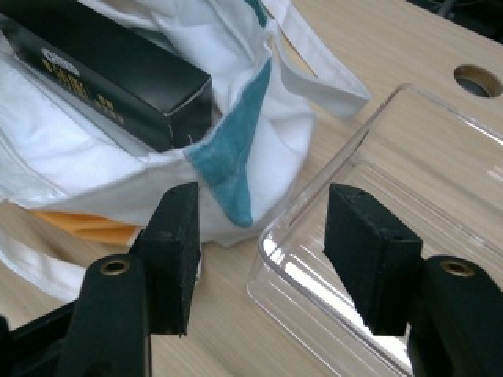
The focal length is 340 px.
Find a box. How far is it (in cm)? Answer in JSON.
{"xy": [145, 88], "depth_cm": 22.6}
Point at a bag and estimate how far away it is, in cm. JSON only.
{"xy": [49, 165], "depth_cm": 22.7}
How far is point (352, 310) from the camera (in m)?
0.216
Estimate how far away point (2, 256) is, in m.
0.172
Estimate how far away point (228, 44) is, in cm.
27.0
